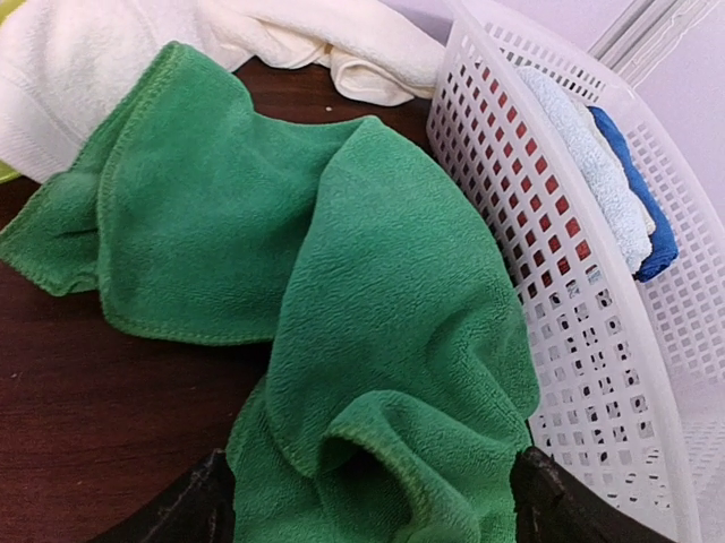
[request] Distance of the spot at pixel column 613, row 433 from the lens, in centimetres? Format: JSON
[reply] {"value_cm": 12.1}
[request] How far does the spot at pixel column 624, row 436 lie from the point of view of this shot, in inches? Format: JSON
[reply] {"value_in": 4.5}
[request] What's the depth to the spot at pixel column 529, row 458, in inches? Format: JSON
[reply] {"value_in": 3.2}
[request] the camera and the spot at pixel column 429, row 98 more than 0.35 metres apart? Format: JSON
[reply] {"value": false}
